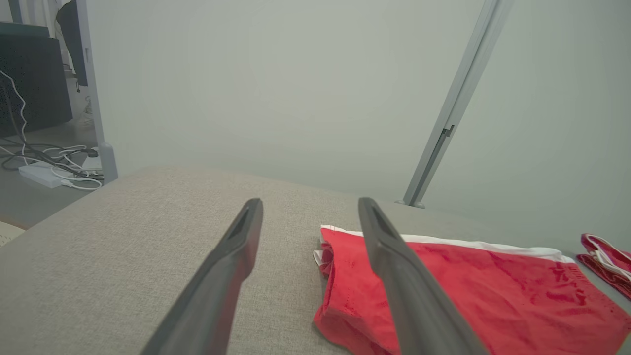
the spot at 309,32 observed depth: 59.2 centimetres
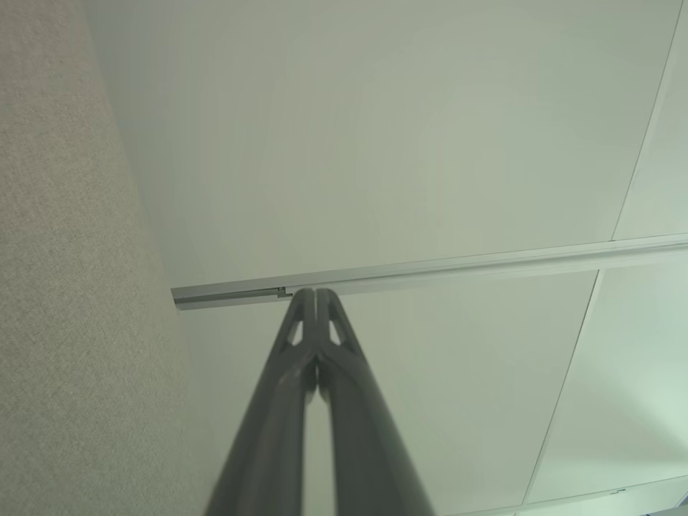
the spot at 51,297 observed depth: 19.4 centimetres
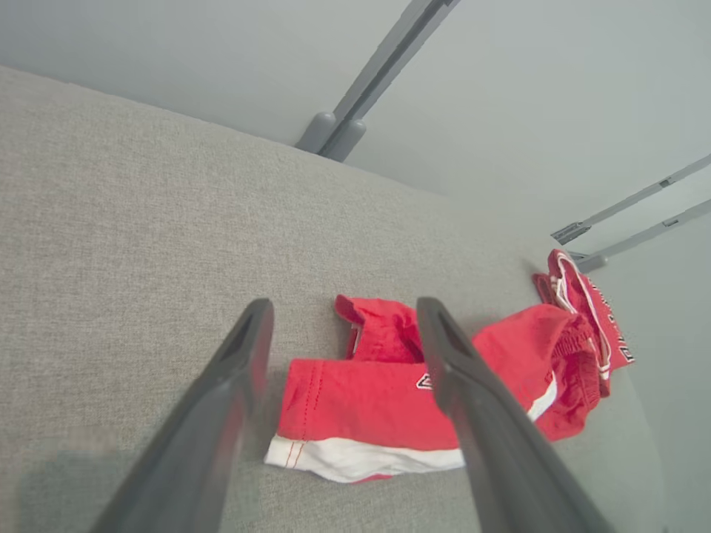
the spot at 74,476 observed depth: 15.2 centimetres
